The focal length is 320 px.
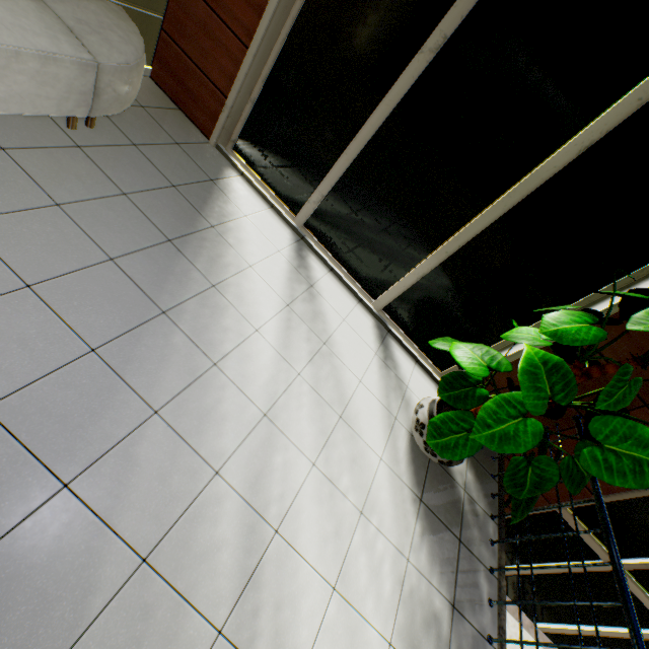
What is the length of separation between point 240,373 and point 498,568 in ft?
9.06

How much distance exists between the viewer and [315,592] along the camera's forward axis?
6.20 feet

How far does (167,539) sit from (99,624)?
1.15 feet

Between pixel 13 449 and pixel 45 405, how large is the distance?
22cm

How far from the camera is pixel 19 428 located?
1497mm

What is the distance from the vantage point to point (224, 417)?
6.93ft

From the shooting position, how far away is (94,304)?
199 centimetres

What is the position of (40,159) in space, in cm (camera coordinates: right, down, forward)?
(-201, -116, 229)

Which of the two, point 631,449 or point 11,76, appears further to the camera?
point 11,76

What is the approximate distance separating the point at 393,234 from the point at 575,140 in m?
1.62

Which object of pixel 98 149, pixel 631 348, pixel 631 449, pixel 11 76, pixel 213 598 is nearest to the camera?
pixel 213 598

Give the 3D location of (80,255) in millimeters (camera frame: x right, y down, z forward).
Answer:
(-1581, -450, 2104)

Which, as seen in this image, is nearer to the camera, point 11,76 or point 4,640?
point 4,640

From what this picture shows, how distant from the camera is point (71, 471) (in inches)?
60.1

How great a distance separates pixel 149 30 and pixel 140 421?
3.90m

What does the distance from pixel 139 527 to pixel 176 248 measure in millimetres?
1923

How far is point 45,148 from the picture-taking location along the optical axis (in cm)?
236

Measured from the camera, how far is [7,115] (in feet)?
7.61

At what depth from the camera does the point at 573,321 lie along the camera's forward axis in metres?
1.98

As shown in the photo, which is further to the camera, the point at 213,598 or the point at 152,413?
the point at 152,413

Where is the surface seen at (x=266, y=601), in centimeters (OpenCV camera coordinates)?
(-31, 147, 172)

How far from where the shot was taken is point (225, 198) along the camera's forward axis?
3348 mm

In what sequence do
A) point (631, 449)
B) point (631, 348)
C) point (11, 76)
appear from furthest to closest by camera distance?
point (631, 348) > point (11, 76) > point (631, 449)
